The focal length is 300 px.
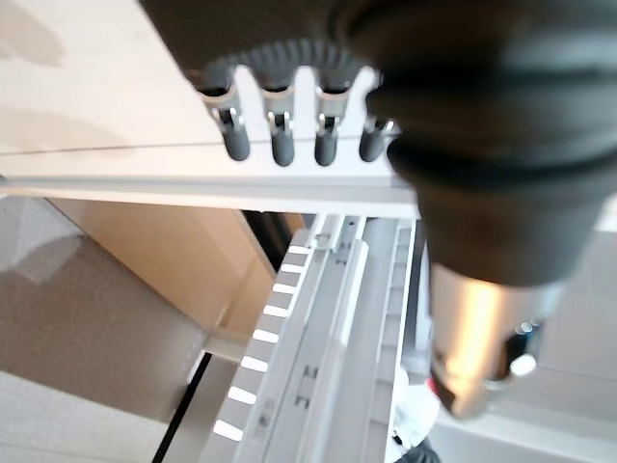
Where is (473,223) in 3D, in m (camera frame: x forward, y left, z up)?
(0.062, -0.033, 0.005)

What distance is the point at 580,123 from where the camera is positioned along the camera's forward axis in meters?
0.048

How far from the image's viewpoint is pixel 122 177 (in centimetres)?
43.7

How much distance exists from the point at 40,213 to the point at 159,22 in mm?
910

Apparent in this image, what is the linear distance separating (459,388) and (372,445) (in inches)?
5.14

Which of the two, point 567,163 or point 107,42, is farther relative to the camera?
point 107,42

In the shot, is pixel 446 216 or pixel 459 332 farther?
pixel 459 332

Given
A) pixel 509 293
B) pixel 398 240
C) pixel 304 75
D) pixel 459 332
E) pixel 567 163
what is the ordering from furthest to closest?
pixel 398 240 → pixel 304 75 → pixel 459 332 → pixel 509 293 → pixel 567 163

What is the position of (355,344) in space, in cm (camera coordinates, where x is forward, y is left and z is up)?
(29.0, -3.8, -9.3)

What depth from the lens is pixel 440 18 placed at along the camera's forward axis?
1.83 inches

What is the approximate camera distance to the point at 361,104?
25.2cm

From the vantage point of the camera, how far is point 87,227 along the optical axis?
802 mm

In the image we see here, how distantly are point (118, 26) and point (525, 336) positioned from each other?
0.363 meters

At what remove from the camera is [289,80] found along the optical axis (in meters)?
0.116

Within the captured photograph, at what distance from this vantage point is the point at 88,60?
29.8cm

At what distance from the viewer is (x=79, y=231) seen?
2.624ft

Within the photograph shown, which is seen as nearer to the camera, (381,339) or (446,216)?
(446,216)

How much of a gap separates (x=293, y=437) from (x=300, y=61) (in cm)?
25.7

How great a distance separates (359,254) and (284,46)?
304mm

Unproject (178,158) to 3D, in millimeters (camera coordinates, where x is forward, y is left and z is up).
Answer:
(374, 168, 110)

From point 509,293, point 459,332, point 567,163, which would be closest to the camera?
point 567,163

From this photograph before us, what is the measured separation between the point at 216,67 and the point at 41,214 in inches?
35.61

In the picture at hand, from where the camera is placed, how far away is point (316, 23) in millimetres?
64
